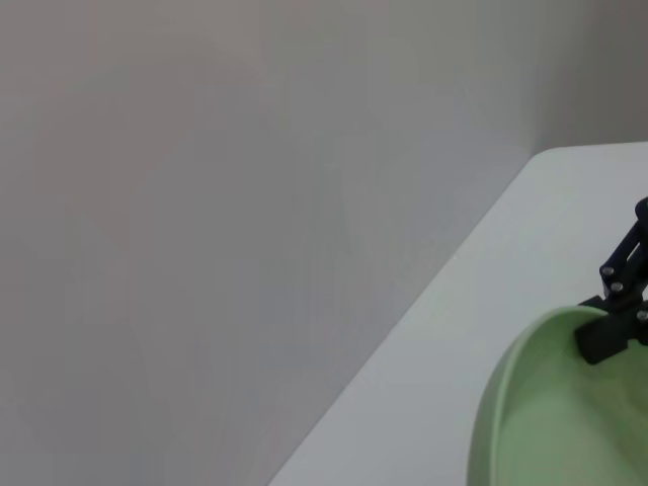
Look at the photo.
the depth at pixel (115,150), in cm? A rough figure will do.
44
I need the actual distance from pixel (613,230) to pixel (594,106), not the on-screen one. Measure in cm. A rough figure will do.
31
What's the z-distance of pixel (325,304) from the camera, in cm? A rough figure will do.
60
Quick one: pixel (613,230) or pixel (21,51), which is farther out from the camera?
pixel (613,230)
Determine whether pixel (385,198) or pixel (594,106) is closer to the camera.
pixel (385,198)
